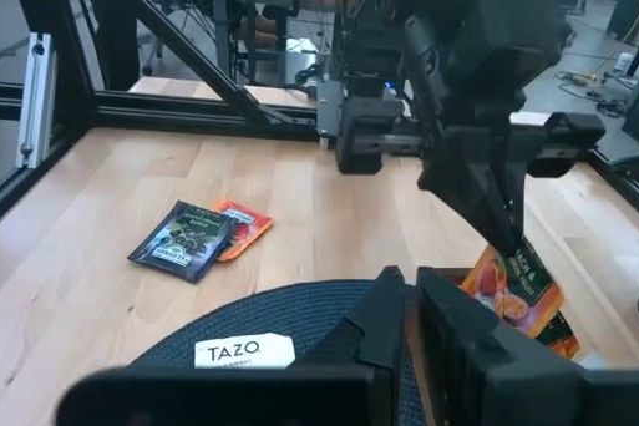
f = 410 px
Input: Tell the distance of the fingers tips to the orange sachet at pixel (x=254, y=223). Give it in mm.
Output: 317 mm.
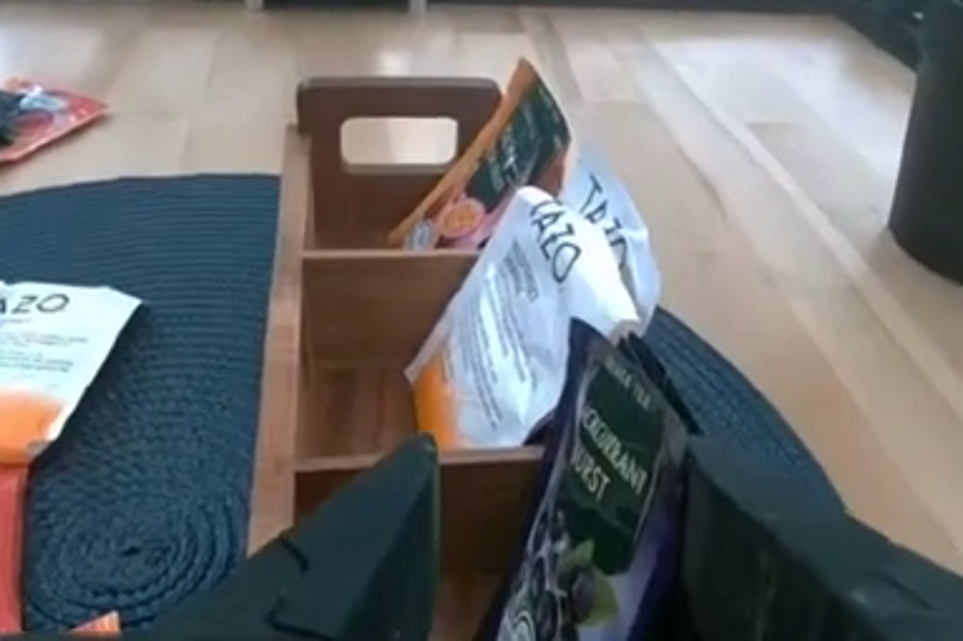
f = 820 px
Input: Tell the distance of the fingers tips to the wooden tray at pixel (x=363, y=292). Give it in mm.
Output: 130 mm.
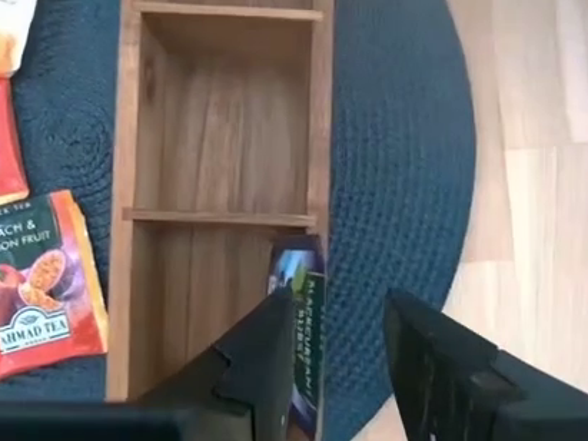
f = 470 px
Input: Tell the distance of the fingers tips to the wooden tray at pixel (x=225, y=45). Give it in mm.
Output: 142 mm.
